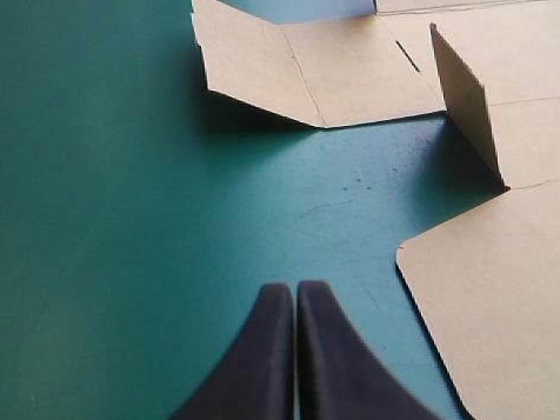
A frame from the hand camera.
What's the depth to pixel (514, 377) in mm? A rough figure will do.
It's 300 mm away.
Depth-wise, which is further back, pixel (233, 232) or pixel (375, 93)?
The farther one is pixel (375, 93).
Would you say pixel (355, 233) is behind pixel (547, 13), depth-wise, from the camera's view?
Nope.
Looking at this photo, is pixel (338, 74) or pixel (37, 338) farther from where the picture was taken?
That's pixel (338, 74).
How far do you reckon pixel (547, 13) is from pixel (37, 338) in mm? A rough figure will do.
Approximately 547 mm.
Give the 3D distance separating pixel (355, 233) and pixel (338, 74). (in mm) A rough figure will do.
I get 190 mm.
